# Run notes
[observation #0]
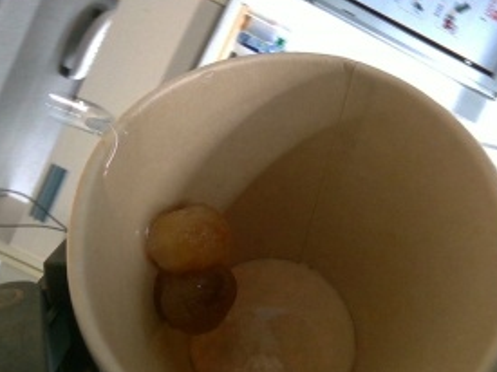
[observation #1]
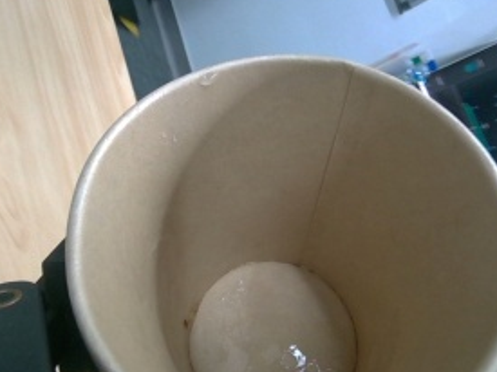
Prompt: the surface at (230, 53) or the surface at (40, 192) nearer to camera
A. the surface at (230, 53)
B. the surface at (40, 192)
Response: B

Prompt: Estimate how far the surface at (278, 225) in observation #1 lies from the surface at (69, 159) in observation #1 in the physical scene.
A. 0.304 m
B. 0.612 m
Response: A

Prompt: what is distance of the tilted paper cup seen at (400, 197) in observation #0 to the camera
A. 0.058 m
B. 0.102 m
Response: B

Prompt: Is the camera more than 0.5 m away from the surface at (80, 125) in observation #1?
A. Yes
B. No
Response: B

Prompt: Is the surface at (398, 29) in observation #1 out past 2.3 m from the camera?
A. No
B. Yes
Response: A

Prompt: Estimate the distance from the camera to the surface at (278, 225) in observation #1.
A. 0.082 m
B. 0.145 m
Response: B

